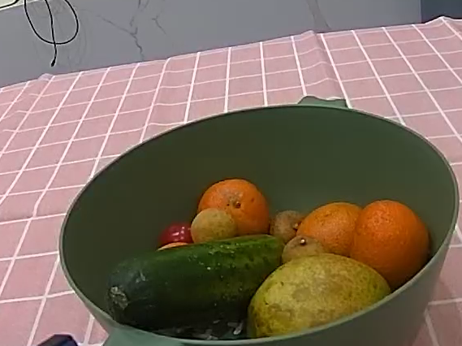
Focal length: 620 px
How long is the dark green cucumber physically, in millimetres?
=> 80 mm.
Is the dark green cucumber more than 23 mm wide, edge to edge?
=> Yes.
From the camera, how far is the TV console, in millimetres?
=> 1780 mm.
Can you estimate how far the dark green cucumber @ (200, 276) is from the green bowl @ (345, 137), in millimetres?
=> 138 mm.
Which of the two, the yellow-green pear-like fruit or the green bowl, is further from the camera?
=> The green bowl.
So how far away from us is the dark green cucumber in this picture, in millimetres?
=> 282 mm.
